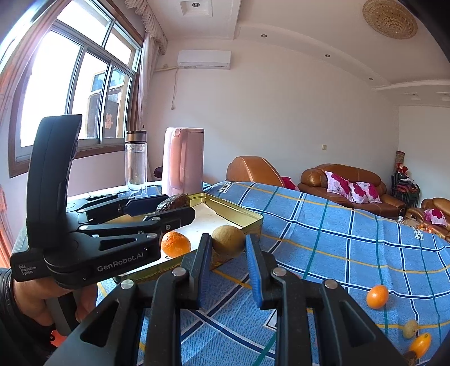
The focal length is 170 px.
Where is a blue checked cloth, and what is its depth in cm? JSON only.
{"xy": [319, 239], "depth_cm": 33.8}
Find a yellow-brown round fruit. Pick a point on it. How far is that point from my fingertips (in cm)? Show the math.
Where the fingertips would meet: pixel (228, 241), depth ≈ 12.9 cm
Yellow-brown round fruit: pixel (228, 239), depth ≈ 12.0 cm
Forward = object depth - fingertip depth = 12.0 - 12.9 = -0.9 cm
Right of the fingertips ≈ 0.0 cm
Down from the fingertips ≈ -0.4 cm
Distance = √(forward² + right² + down²) = √((-0.9)² + 0.0² + (-0.4)²) = 1.0 cm
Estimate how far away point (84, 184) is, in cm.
113.8
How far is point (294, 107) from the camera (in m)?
2.354
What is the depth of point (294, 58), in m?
2.085
